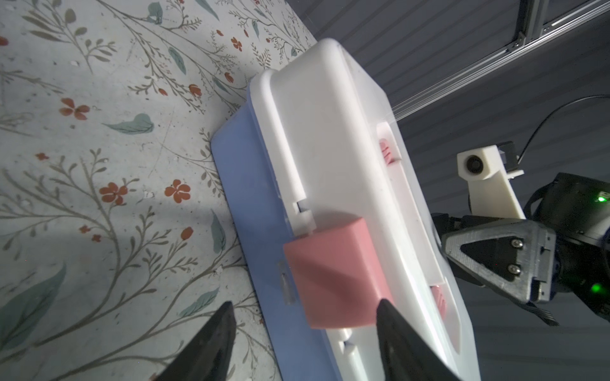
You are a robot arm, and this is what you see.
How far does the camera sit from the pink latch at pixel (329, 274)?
The pink latch at pixel (329, 274) sits about 11.3 centimetres away.
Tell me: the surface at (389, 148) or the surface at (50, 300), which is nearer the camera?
It's the surface at (50, 300).
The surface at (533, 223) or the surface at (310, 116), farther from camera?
My answer is the surface at (533, 223).
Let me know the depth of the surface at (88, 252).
Roughly 11.0 centimetres from the viewpoint.
